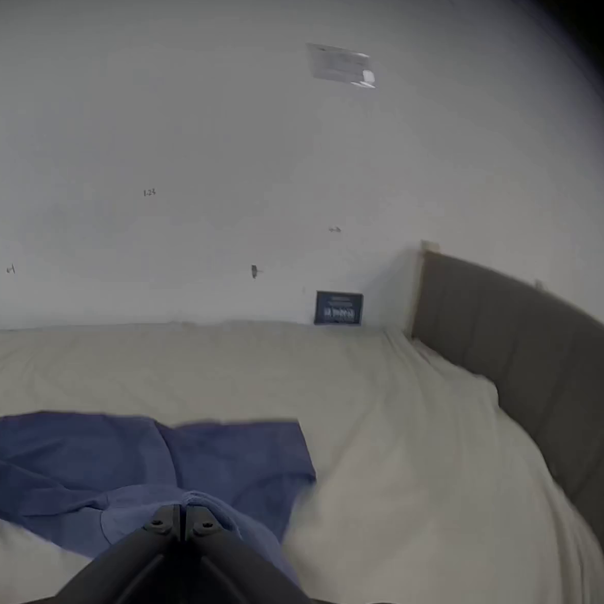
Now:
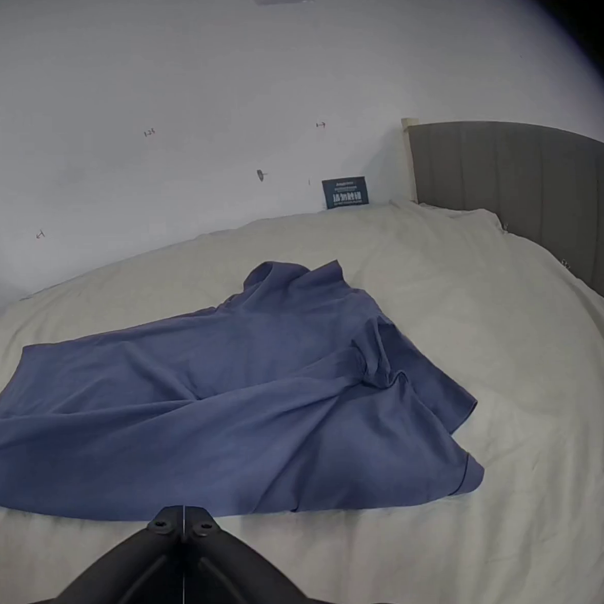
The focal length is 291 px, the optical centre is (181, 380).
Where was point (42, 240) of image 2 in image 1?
[12, 277]
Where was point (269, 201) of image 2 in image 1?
[255, 302]
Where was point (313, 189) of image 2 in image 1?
[305, 298]
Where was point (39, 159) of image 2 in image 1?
[30, 187]
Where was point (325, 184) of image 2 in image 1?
[320, 295]
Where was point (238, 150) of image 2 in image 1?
[238, 238]
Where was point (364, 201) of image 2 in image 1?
[355, 321]
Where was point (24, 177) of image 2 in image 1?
[10, 202]
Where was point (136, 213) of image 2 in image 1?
[112, 278]
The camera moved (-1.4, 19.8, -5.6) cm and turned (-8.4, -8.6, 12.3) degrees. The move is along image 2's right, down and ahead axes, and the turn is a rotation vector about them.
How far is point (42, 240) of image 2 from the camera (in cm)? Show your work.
In image 1: (12, 277)
Lens distortion: too large to triangulate
Estimated depth ≈ 115.4 cm
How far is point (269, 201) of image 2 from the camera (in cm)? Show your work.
In image 1: (255, 302)
Lens distortion: too large to triangulate
Estimated depth ≈ 92.0 cm
